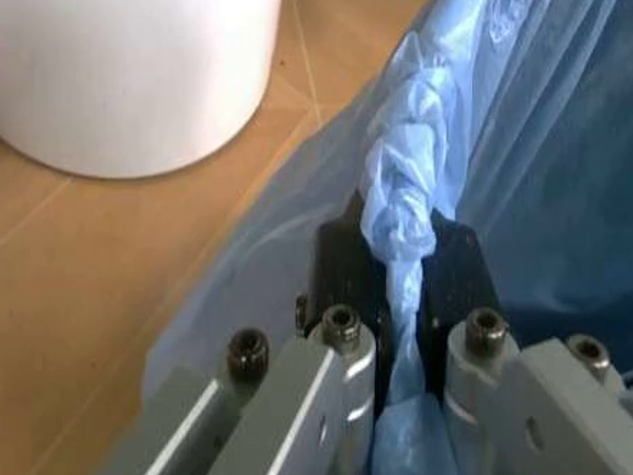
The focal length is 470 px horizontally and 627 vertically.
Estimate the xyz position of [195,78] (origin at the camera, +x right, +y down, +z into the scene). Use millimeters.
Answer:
(-113, -113, 446)

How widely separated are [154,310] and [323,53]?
35.4 centimetres

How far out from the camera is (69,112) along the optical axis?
43.8 centimetres

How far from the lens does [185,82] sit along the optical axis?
44.3cm

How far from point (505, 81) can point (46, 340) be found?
1.358 ft

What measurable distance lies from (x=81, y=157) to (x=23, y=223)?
69mm

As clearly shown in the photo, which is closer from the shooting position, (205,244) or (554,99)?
(554,99)

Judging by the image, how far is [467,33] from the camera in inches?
5.36

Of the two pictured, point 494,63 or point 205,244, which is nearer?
point 494,63

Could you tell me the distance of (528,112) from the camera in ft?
0.58

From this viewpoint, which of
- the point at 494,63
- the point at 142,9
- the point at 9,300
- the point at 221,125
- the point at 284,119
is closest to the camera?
the point at 494,63

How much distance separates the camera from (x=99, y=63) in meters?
0.40

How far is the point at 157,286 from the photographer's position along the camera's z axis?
46.5 centimetres

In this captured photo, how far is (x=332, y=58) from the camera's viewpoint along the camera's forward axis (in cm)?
65.0

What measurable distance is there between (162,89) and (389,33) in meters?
0.39

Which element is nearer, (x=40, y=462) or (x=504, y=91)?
(x=504, y=91)

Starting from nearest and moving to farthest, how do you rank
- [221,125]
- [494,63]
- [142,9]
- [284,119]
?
[494,63], [142,9], [221,125], [284,119]

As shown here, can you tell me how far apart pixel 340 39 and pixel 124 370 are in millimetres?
442

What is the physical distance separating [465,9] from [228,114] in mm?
404

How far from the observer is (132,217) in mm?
488

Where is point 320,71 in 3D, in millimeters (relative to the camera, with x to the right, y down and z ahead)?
(7, -172, 636)

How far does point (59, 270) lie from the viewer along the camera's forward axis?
45.1cm

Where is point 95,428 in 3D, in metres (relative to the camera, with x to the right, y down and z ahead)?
(-0.182, 0.118, 0.402)
